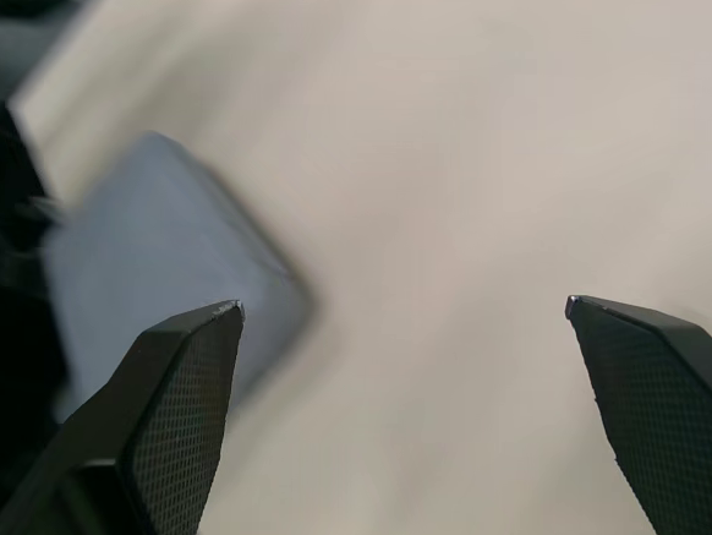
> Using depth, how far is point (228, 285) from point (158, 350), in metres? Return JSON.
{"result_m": 0.157}
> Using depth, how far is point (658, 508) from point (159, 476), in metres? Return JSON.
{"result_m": 0.072}
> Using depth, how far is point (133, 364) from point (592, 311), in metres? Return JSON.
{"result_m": 0.081}
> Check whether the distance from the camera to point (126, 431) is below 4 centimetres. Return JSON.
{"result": false}
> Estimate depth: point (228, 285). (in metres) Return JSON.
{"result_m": 0.224}
